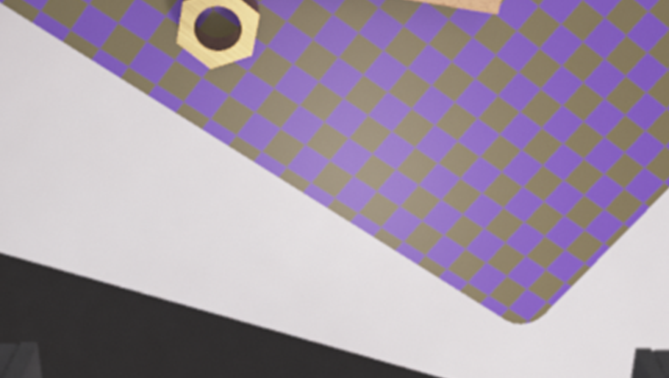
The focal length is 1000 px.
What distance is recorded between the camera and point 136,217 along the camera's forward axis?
0.483 metres

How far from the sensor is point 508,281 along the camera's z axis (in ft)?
1.716

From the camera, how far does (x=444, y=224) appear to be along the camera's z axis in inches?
19.75

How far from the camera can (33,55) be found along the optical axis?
0.438 meters

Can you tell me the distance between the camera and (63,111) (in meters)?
0.453

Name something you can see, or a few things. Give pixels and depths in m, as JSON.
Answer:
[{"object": "nut", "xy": [211, 46], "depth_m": 0.432}]

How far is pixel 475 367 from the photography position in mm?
549

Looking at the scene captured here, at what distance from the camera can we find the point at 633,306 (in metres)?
0.540
